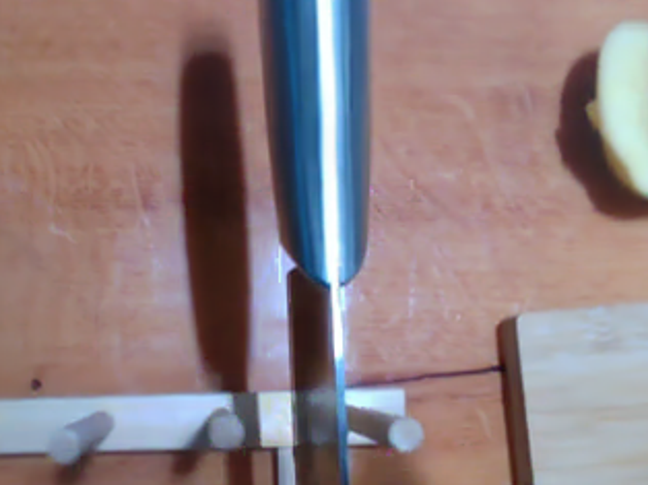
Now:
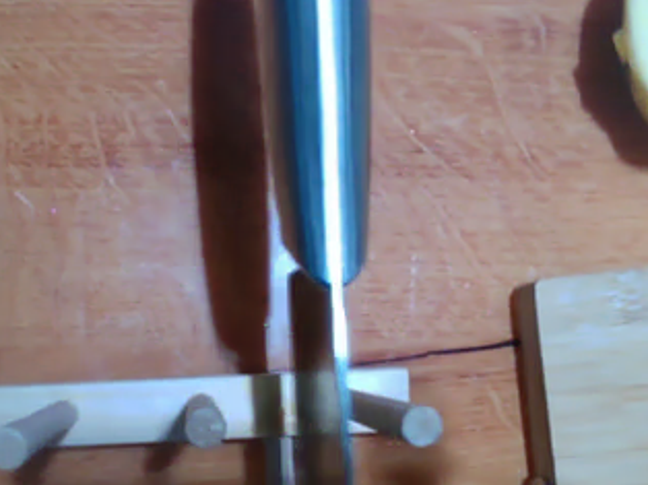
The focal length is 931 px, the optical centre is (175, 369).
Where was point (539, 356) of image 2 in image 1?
[520, 379]
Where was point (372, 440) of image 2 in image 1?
[372, 452]
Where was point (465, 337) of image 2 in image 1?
[456, 362]
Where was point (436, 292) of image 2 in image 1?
[431, 323]
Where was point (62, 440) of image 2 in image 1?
[100, 446]
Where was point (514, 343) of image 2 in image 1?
[500, 369]
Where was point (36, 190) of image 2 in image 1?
[80, 229]
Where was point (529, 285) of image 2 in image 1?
[512, 318]
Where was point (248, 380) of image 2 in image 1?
[261, 397]
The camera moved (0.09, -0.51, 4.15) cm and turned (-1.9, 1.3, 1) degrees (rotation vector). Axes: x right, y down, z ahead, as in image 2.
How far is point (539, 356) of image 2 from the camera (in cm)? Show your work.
Match in image 1: (520, 379)
Lens distortion: small
With the camera's turn undone = (520, 379) rotated by (1.9, -1.3, -1) degrees = (496, 342)
Disparity in x = 496 - 539 = -43 px
Pixels from centre = 496 - 175 = 321 px
Depth = (focal length * move right - pixels from centre * move ahead) / disparity = (931 * 0.09 - 321 * 4.15) / (-43) = (83.79 - 1332.15) / (-43) = -1248.36 / (-43) = 29.0 cm
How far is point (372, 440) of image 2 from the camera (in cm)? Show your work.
Match in image 1: (372, 452)
Lens distortion: small
With the camera's turn undone = (372, 452) rotated by (1.9, -1.3, -1) degrees = (351, 417)
Disparity in y = 417 - 440 = -23 px
Pixels from centre = 417 - 369 = 48 px
Depth = (focal length * move down - pixels from centre * move ahead) / disparity = (931 * (-0.51) - 48 * 4.15) / (-23) = (-474.81 - 199.2) / (-23) = -674.01 / (-23) = 29.3 cm
